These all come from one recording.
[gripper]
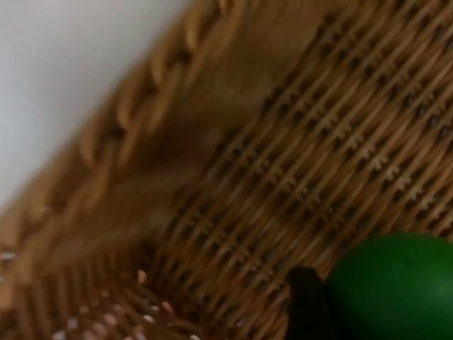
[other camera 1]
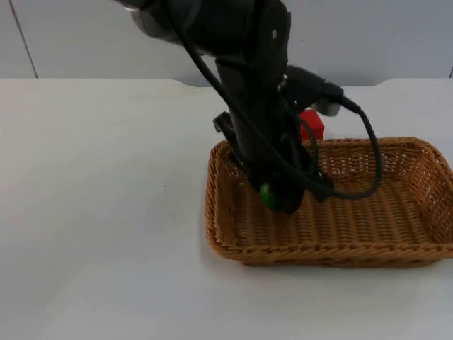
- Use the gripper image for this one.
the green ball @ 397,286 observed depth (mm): 100
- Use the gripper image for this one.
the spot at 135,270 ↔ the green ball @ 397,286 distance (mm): 90
